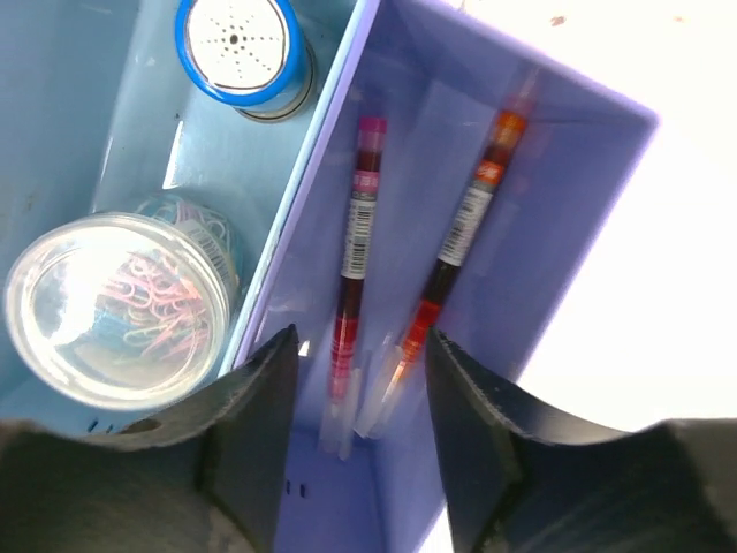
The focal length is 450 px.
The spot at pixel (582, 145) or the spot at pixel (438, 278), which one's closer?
the spot at pixel (582, 145)
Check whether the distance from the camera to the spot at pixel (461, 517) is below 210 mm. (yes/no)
yes
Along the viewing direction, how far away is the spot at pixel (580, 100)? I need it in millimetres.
113 mm
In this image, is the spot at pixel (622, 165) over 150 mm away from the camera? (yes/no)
no
